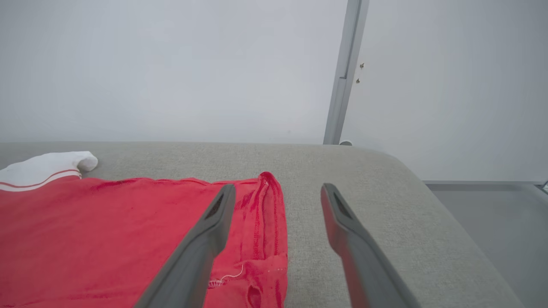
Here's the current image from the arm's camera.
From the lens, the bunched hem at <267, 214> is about 24.1 cm away.
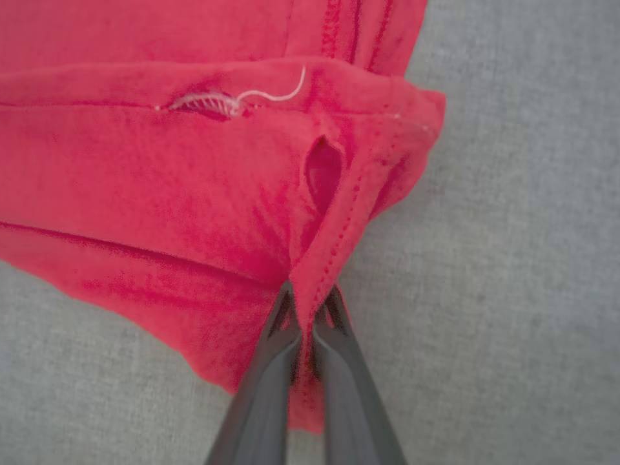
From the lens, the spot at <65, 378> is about 10.7 cm away.
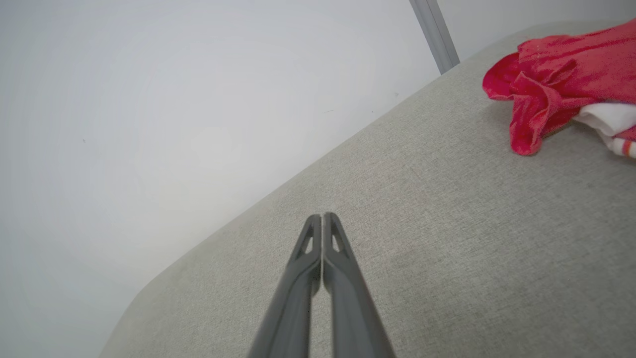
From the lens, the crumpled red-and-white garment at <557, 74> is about 16.7 cm away.
